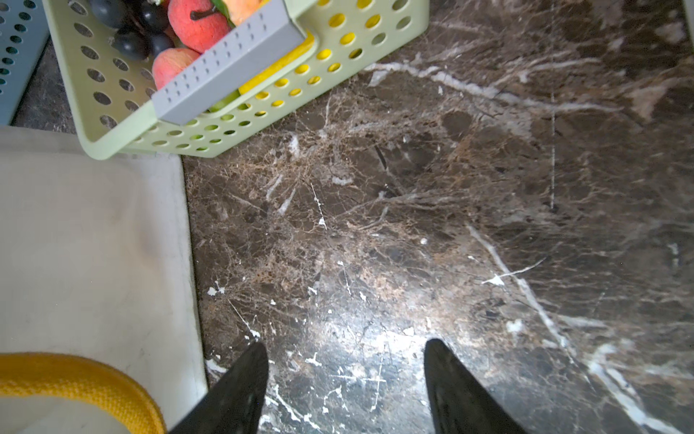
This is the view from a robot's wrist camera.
- the point at <362, 152> z distance from camera (cm): 16.9
- the point at <66, 195> z distance from camera (cm): 17.7
- the point at <408, 144> z distance from camera (cm): 15.8
- the point at <574, 37> z distance from camera (cm): 12.7
- the point at <299, 43> z distance from camera (cm): 10.1
- the point at <452, 126> z distance from camera (cm): 14.9
- the point at <569, 168> distance to camera (cm): 13.1
- the point at <574, 37> / the point at <452, 126> distance (cm): 6.9
